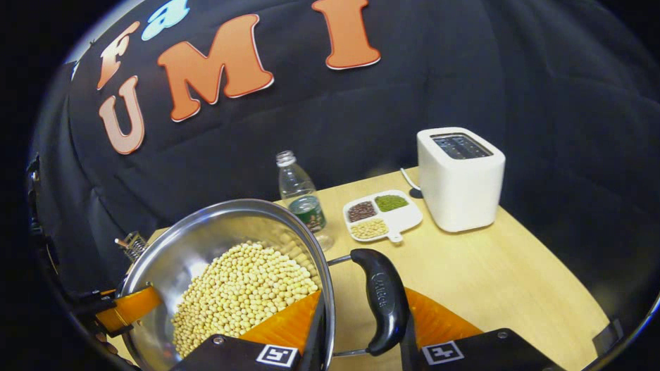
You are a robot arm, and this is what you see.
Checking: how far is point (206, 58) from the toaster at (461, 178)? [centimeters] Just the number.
75
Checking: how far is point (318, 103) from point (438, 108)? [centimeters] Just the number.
39
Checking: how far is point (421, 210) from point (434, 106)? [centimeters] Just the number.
43
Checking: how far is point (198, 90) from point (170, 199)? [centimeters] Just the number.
47
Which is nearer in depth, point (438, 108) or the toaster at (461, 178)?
toaster at (461, 178)
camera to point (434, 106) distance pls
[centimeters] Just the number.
64
